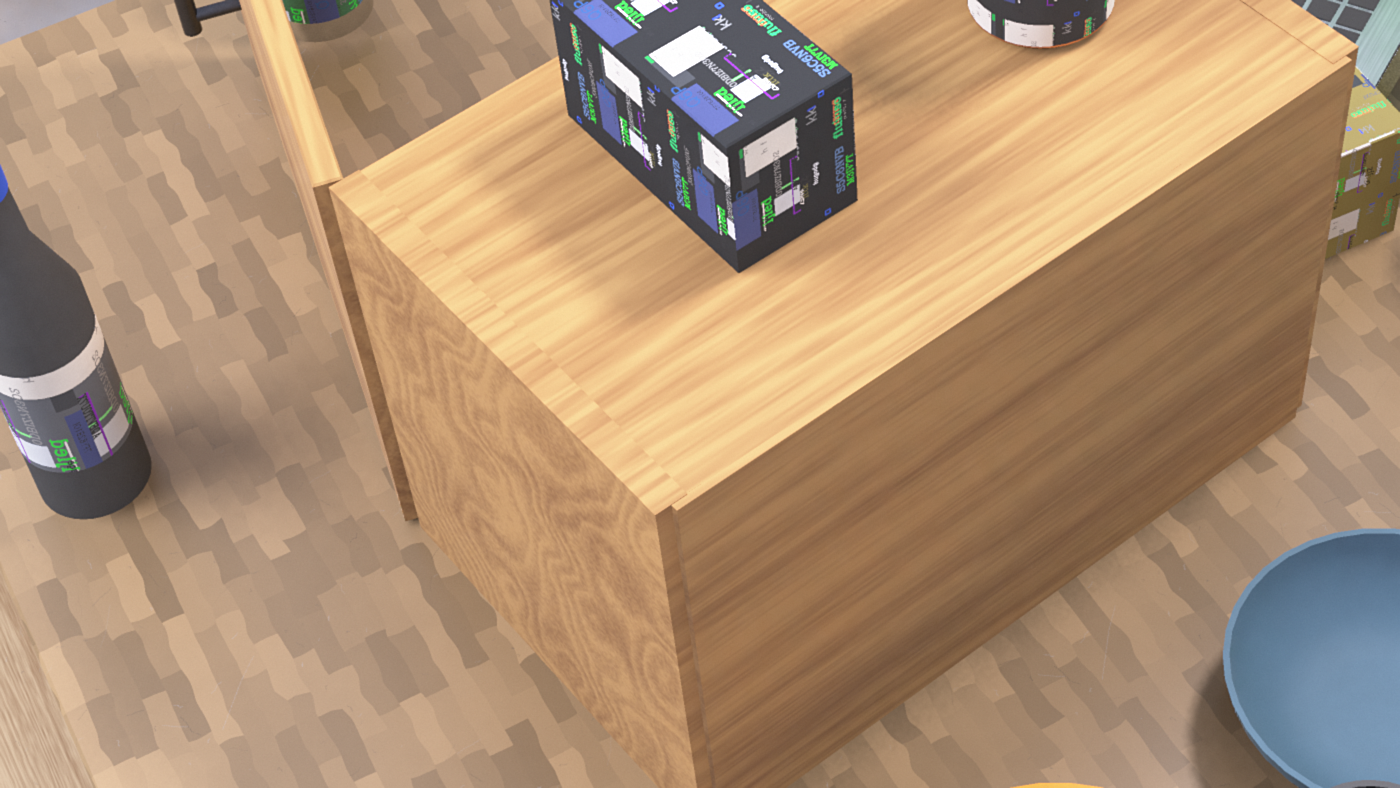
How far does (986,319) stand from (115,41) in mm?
723

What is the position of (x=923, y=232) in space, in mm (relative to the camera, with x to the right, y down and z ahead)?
(94, -68, 1087)

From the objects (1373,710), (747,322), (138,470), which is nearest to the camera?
(747,322)

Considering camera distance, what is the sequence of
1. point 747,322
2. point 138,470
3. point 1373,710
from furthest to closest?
1. point 138,470
2. point 1373,710
3. point 747,322

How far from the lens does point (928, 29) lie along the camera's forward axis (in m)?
1.166

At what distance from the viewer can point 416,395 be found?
1.195m

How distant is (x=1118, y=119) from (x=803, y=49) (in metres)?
0.156

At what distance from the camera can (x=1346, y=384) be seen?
1336 millimetres

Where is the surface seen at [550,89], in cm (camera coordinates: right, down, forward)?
(-6.7, -13.7, 116.1)

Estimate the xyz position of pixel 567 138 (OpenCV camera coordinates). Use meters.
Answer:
(-0.058, -0.113, 1.140)

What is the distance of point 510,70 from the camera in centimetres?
153.5

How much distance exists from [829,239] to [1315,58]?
23.5cm

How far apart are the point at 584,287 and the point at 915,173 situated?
0.152 metres

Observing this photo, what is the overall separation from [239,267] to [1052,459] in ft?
1.669

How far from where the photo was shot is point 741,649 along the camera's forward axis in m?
1.103

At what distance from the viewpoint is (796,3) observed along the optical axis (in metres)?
1.184

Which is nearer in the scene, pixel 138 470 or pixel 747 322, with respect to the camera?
pixel 747 322

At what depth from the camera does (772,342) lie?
3.462 ft

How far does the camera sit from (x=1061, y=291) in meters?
1.093

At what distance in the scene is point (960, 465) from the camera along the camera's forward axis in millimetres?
1128

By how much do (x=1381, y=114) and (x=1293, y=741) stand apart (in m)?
0.350

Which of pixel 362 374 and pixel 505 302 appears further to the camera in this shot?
pixel 362 374

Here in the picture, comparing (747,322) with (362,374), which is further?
(362,374)
